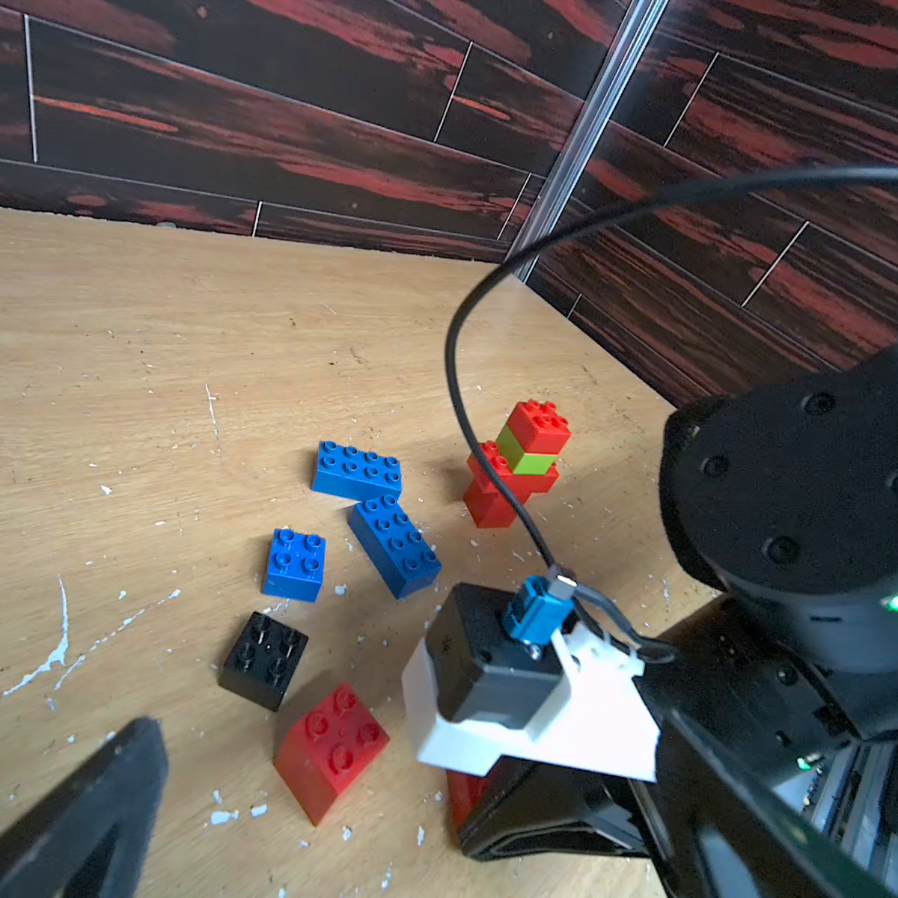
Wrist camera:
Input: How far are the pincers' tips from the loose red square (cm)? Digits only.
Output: 12.9
